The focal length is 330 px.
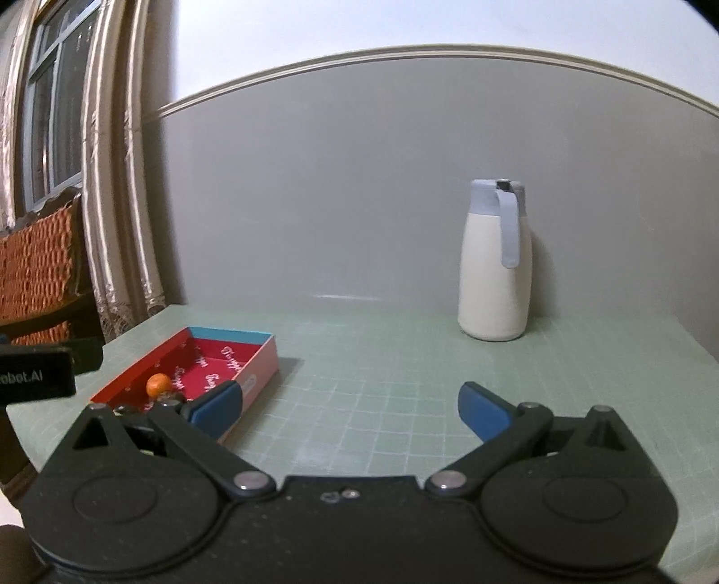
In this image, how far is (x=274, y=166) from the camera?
2.262 feet

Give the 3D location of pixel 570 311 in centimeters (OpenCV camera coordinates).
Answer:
(46.6, 1.4, 60.9)

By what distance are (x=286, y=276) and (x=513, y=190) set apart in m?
0.519

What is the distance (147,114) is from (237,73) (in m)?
0.323

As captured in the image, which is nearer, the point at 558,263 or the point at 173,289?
the point at 558,263

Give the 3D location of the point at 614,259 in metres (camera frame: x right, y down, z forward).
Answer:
(0.555, -0.095, 0.545)

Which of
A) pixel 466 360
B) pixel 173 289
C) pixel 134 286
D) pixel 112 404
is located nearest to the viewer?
pixel 112 404

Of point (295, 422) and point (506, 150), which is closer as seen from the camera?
point (295, 422)

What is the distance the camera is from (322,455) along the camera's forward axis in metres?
0.333

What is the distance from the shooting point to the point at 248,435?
0.364 meters

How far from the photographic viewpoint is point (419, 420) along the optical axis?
14.87 inches

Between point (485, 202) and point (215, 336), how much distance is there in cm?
48.9

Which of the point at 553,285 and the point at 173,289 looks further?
the point at 173,289

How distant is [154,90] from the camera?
0.715 meters

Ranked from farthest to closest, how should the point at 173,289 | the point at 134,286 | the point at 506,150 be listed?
the point at 173,289
the point at 134,286
the point at 506,150

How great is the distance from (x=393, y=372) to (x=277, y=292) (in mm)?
401

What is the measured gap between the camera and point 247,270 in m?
0.791

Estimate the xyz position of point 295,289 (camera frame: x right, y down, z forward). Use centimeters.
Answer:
(-13.1, -3.5, 76.7)

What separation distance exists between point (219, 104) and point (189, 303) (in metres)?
0.551

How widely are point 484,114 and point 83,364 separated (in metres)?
0.697

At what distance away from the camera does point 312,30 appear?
1.874 ft

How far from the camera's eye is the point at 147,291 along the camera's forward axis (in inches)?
31.87

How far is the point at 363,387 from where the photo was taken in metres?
0.454
